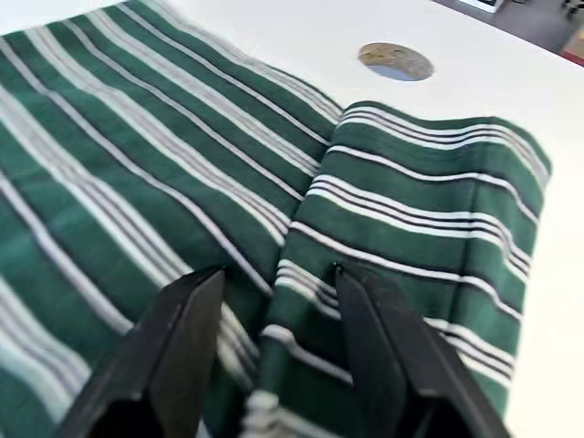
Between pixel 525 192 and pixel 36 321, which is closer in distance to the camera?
pixel 36 321

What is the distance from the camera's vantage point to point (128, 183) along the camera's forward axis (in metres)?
0.114

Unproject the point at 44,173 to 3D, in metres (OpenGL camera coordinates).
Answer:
(-0.103, 0.026, -0.115)

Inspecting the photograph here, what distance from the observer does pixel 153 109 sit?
14.3cm

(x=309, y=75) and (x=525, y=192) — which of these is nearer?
(x=525, y=192)

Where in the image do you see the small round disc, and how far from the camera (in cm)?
(394, 61), 20.8 cm

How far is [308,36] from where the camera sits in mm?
208

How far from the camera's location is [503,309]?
10.0cm

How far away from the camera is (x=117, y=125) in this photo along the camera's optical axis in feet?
0.441

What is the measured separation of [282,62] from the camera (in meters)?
0.181

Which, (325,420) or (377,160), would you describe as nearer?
(325,420)

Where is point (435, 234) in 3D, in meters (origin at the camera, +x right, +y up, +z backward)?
(0.058, 0.000, -0.112)

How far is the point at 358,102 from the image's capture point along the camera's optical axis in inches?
6.35

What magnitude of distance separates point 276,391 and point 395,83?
0.650ft

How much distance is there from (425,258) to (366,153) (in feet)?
0.177

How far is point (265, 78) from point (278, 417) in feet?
0.558

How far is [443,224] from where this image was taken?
113 millimetres
